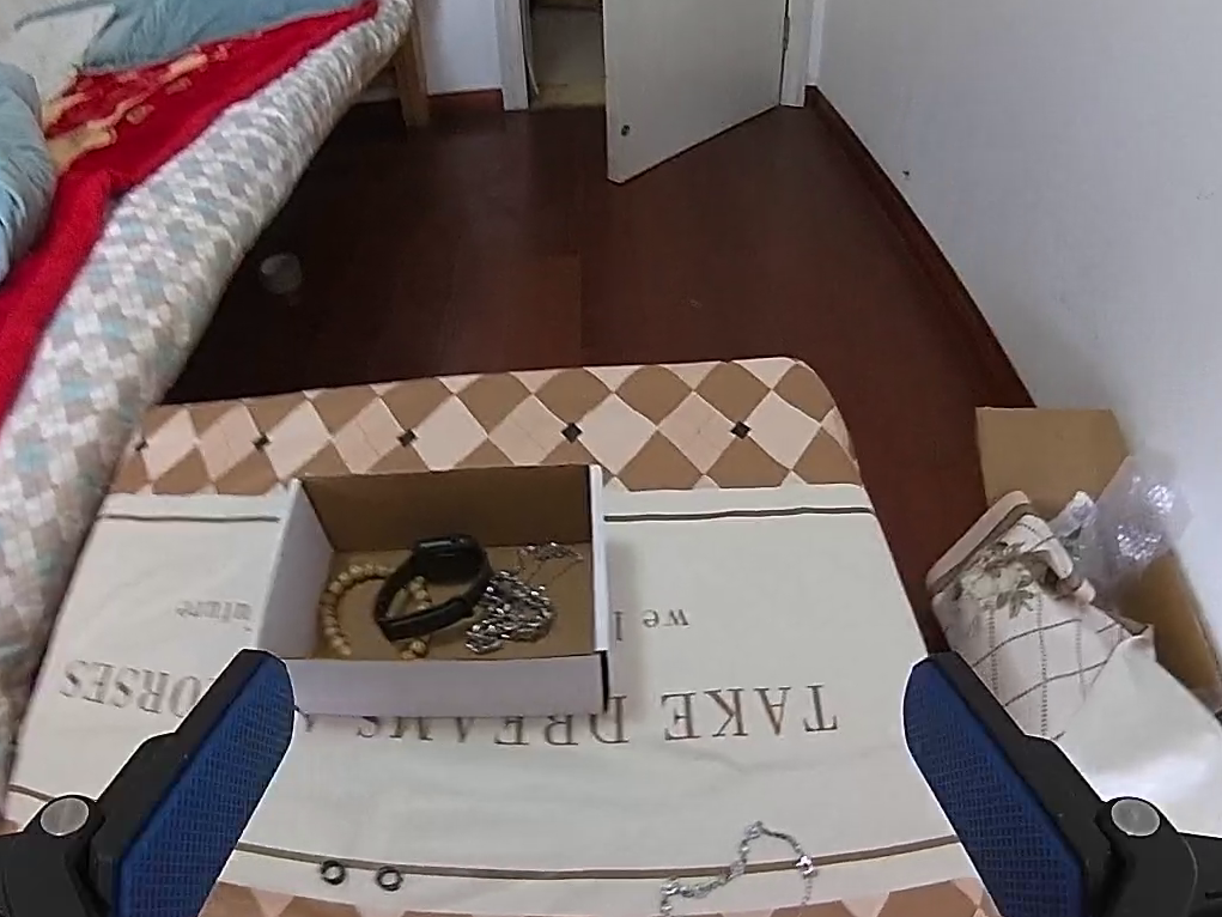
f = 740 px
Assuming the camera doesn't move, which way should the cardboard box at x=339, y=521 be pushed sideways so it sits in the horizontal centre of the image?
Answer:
right
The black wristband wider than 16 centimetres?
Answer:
no
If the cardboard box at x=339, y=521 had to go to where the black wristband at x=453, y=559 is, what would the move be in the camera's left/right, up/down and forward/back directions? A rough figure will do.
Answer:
right by 8 centimetres; down by 2 centimetres; back by 1 centimetre
